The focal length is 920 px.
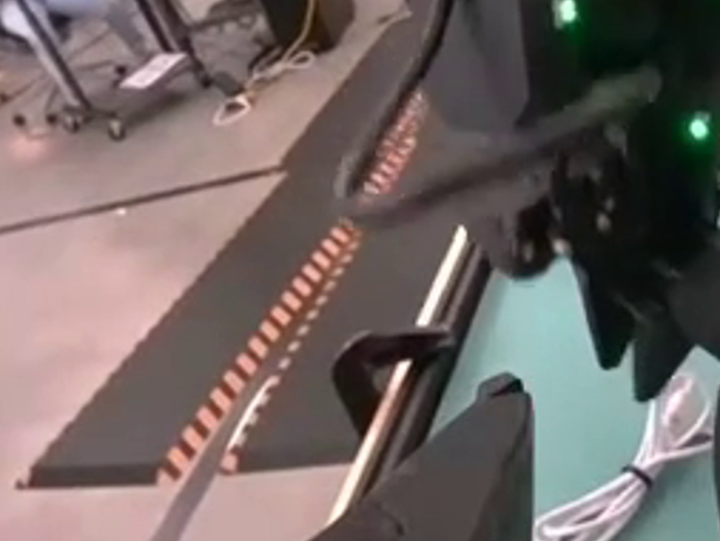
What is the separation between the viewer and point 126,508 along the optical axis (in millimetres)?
2103

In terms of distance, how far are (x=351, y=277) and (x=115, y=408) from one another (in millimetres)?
669

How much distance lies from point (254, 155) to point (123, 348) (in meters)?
1.126

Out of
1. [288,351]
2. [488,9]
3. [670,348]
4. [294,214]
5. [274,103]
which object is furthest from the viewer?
[274,103]

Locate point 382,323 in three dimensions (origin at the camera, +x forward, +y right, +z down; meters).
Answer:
(2.247, 0.064, 0.126)

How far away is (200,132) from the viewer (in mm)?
4110

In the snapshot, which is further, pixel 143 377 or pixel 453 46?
pixel 143 377

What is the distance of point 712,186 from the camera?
33.7cm

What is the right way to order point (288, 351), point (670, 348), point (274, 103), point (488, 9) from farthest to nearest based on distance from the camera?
1. point (274, 103)
2. point (288, 351)
3. point (670, 348)
4. point (488, 9)

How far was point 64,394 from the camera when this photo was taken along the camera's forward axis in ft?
8.729

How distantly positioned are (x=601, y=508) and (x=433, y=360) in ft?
0.577

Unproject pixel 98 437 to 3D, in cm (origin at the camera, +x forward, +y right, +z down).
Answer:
(239.6, -61.4, 40.2)

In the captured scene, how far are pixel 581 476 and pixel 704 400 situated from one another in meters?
0.075

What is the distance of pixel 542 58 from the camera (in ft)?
0.889

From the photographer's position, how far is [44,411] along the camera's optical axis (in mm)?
2631

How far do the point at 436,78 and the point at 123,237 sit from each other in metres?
3.264

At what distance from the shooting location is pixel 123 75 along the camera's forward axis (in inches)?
183.07

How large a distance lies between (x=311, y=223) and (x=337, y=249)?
0.752 ft

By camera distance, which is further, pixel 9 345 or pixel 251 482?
pixel 9 345

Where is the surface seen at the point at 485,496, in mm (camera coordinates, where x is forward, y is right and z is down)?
(74, 10, 18)

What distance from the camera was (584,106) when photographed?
284 millimetres

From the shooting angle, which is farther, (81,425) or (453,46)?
(81,425)

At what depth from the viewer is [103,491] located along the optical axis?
86.40 inches
